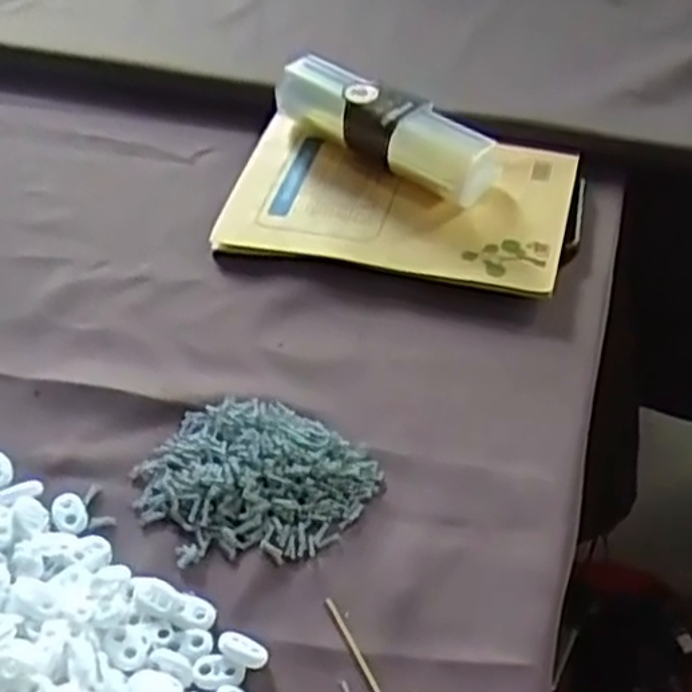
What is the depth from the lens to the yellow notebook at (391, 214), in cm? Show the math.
Opposite edges: (236, 181), (568, 228)
True size parallel to the image plane ≈ 20.9 cm
Size in the image = √((568 − 236)² + (228 − 181)²) = 335 px
Focal length ≈ 920 px
Distance = focal length × true size ÷ size in the image = 920 × 20.9 ÷ 335 = 57.4 cm
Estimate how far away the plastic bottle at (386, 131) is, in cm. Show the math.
Opposite edges: (283, 72), (496, 180)
True size parallel to the image plane ≈ 15.2 cm
Size in the image = √((496 − 283)² + (180 − 72)²) = 239 px
Distance = focal length × true size ÷ size in the image = 920 × 15.2 ÷ 239 = 58.5 cm
